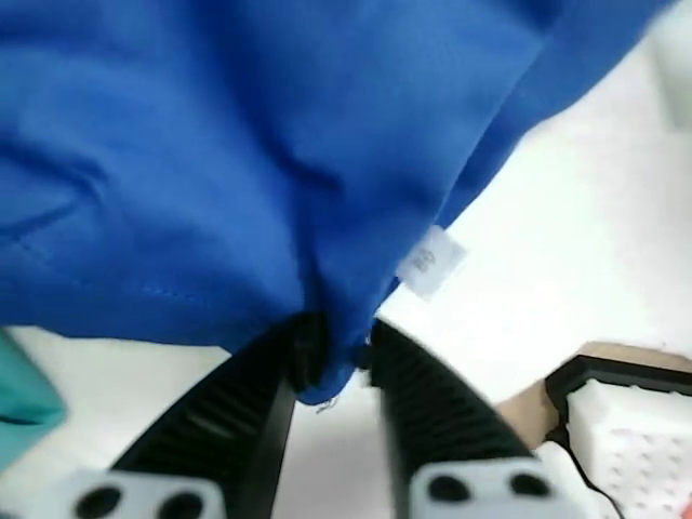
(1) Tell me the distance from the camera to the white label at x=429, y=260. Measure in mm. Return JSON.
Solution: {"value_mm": 130}
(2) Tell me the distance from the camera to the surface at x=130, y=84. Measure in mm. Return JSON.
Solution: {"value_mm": 105}
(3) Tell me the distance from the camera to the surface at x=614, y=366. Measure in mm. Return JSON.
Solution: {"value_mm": 155}
